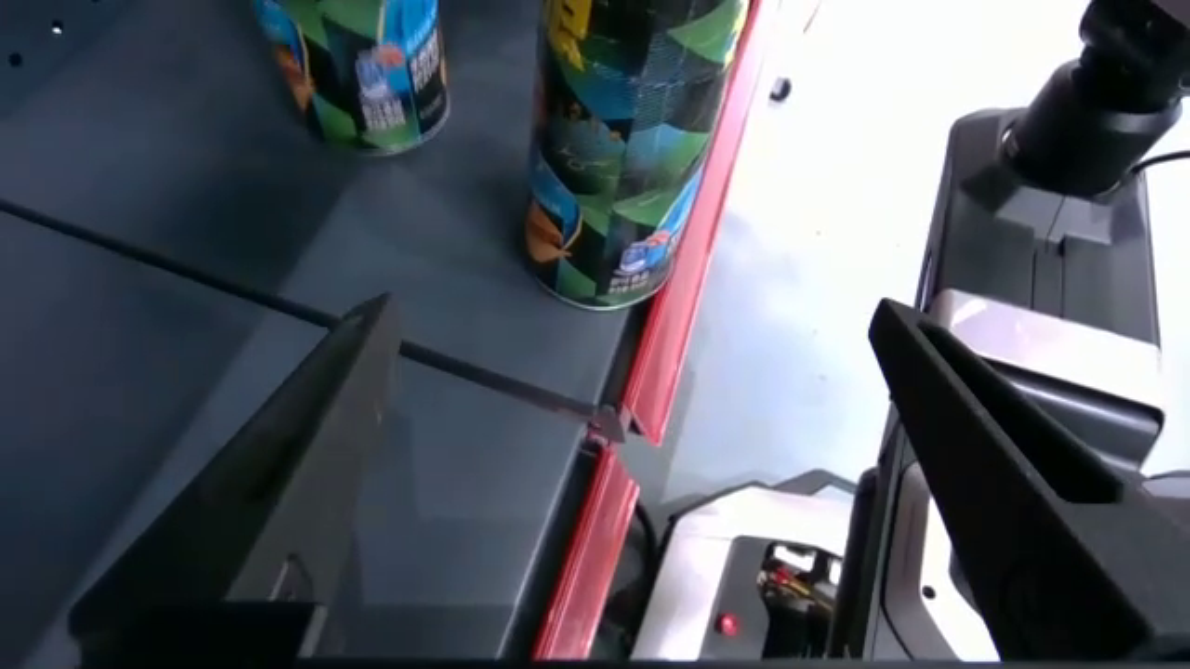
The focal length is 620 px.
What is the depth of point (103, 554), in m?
0.195
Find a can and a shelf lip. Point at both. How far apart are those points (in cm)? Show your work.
Can: pixel (357, 47), depth ≈ 22.9 cm
Shelf lip: pixel (605, 519), depth ≈ 22.5 cm
Offset across the image ≈ 19.9 cm
Depth offset = 22.9 − 22.5 = 0.4 cm
Distance = √(offset across the image² + depth offset²) = √(19.9² + 0.4²) = 19.9 cm
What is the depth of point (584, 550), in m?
0.215
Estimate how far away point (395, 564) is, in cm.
20.2
